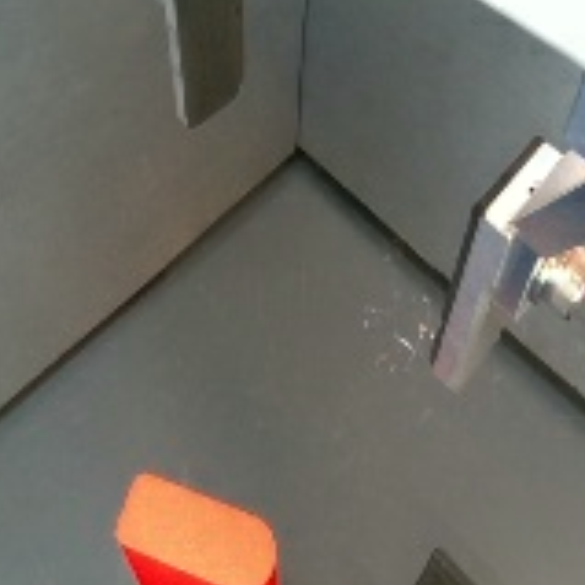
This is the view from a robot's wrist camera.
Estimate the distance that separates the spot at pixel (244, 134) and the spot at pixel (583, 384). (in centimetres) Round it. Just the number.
24
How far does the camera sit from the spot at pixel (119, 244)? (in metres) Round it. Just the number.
0.34
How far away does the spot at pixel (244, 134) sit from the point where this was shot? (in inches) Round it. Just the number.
15
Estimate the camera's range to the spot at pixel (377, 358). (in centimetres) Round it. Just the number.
34
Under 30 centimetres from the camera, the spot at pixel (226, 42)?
yes
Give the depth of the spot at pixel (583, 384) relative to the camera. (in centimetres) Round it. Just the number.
32
